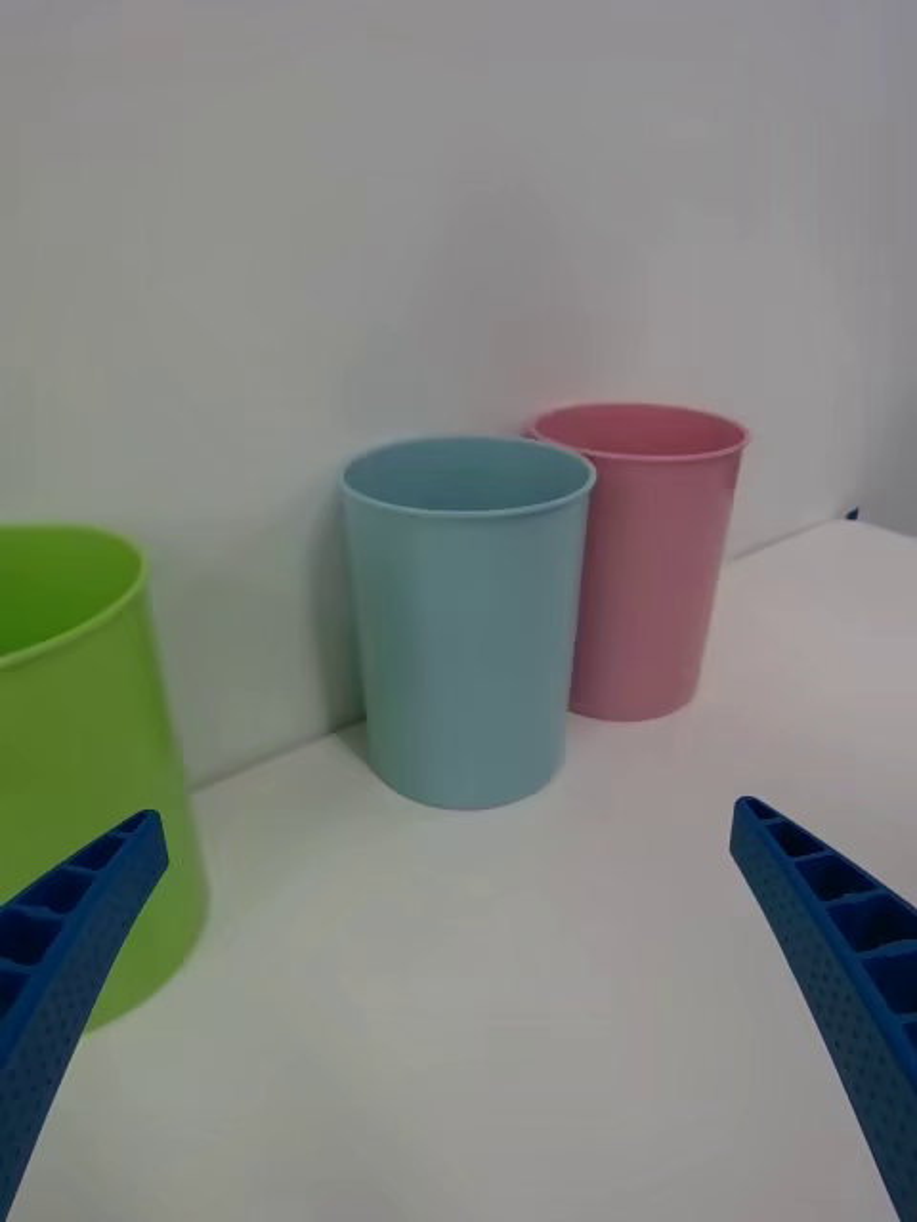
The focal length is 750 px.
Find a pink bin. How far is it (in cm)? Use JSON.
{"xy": [648, 556], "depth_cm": 54.6}
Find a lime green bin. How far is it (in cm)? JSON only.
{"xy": [65, 766], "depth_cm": 32.6}
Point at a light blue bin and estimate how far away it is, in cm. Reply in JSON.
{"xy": [469, 613], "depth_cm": 45.4}
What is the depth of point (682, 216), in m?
0.62
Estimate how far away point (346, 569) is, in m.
0.56
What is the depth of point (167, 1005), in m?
0.40
